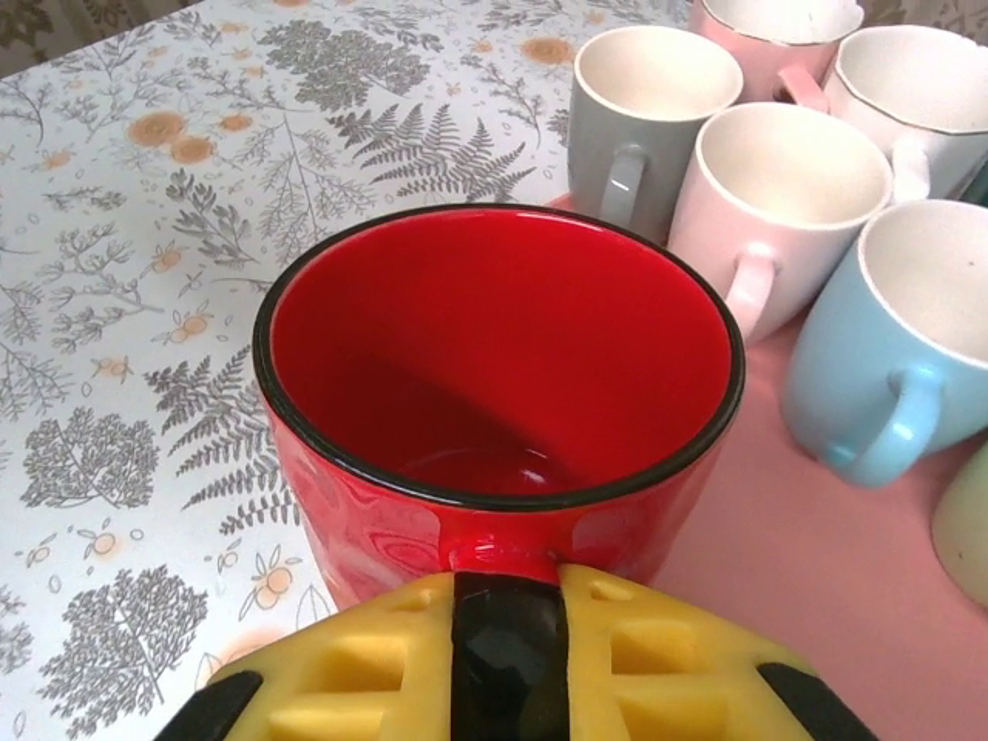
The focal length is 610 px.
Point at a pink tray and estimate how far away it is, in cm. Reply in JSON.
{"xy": [822, 564], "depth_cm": 25.8}
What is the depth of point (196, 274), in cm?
35.0
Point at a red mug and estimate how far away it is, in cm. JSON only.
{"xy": [502, 386], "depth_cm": 17.2}
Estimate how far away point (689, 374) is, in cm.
12.6
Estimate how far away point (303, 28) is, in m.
0.508
